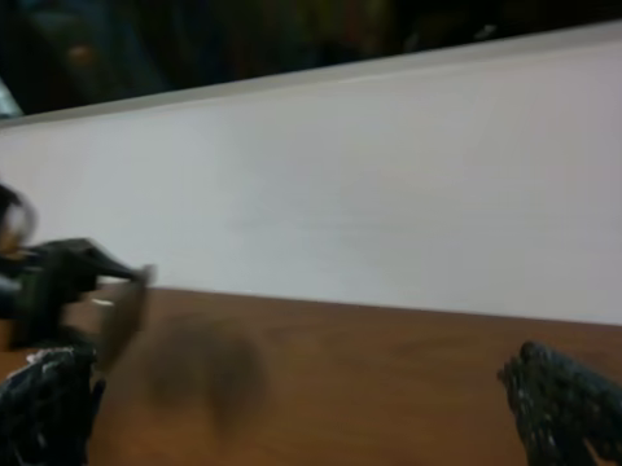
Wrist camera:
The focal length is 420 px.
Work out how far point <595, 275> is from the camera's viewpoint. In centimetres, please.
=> Depth: 58.3 centimetres.
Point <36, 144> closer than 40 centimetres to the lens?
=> no
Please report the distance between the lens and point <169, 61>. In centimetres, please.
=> About 70.8 centimetres from the camera.
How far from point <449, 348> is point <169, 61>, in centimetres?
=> My estimate is 63.6 centimetres.
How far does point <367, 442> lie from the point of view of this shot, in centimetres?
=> 45.1 centimetres, roughly.
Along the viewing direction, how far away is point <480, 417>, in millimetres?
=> That's 461 millimetres.
